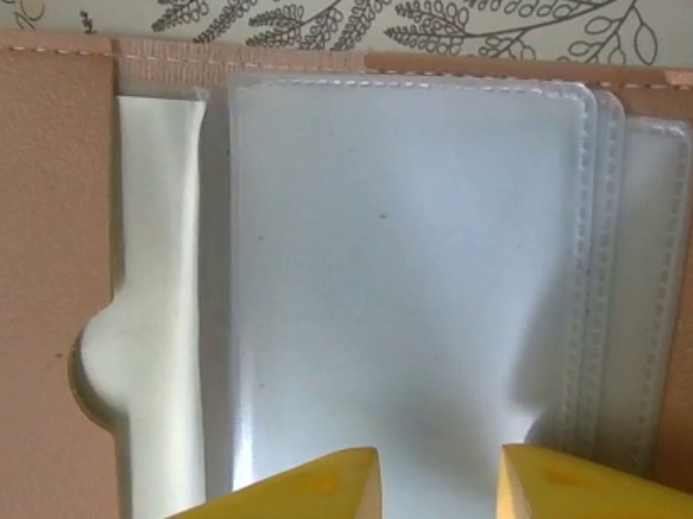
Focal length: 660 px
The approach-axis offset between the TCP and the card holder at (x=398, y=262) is 0.015 meters.
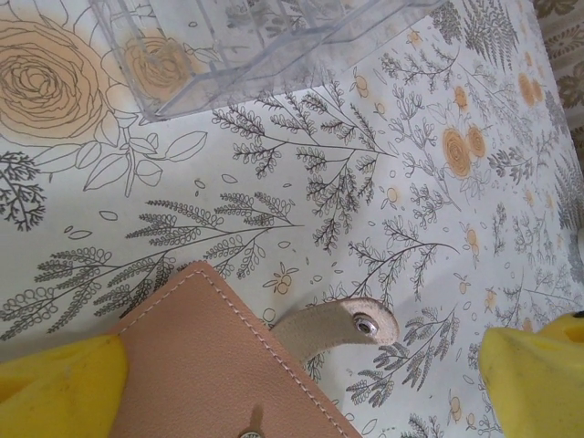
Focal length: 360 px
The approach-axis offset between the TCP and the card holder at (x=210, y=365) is 0.006 meters.
